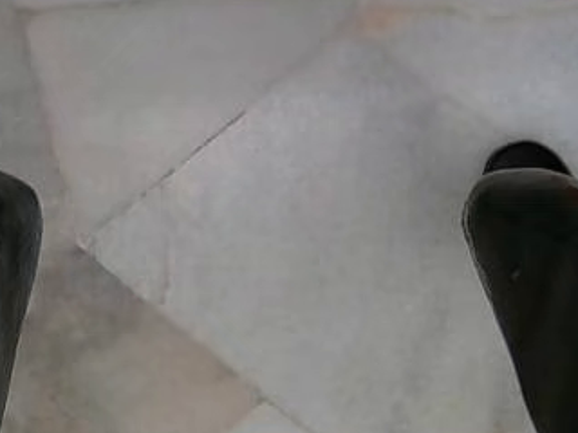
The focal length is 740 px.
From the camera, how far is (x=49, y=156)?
69.7cm

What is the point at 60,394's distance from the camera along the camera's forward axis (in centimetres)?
72.9

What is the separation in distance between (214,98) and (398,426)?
340 millimetres

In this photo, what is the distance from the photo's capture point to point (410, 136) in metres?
0.639

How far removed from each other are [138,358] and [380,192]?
28.5 cm

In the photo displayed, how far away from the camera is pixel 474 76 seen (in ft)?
2.049

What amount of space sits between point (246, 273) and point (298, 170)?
10.8cm

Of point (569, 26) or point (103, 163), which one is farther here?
point (103, 163)

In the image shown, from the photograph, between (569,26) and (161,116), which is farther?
(161,116)

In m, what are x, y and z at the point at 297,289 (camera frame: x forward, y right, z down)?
(0.672, 0.006, 0.066)

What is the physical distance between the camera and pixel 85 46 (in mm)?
674

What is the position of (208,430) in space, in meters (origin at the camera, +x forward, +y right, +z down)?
(0.705, -0.079, 0.204)

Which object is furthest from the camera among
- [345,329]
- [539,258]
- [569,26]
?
[345,329]

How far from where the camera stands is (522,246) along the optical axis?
0.090m

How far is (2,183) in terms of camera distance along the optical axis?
0.092m

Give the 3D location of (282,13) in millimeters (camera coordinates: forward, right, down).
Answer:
(641, -6, -183)

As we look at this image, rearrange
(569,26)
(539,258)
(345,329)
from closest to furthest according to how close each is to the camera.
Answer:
(539,258), (569,26), (345,329)

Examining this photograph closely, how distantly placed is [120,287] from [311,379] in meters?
0.202

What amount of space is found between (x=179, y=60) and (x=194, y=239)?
169mm

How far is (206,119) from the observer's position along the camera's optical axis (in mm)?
664

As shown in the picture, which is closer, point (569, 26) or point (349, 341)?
point (569, 26)

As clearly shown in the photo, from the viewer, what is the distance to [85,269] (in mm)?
705

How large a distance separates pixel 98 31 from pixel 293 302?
31.6 centimetres
